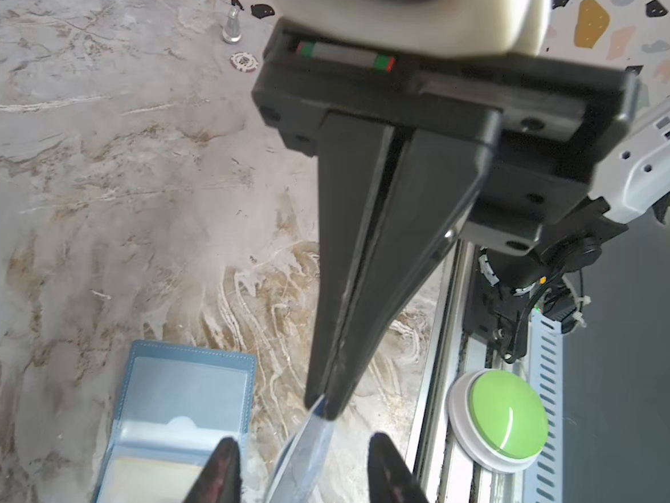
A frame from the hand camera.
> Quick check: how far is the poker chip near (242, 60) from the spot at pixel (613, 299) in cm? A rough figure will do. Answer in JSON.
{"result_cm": 59}
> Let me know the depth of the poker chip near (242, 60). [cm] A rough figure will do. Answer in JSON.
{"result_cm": 54}
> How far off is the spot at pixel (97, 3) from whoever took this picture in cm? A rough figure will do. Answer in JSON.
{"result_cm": 51}
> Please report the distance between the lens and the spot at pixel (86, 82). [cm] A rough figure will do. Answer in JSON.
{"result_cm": 44}
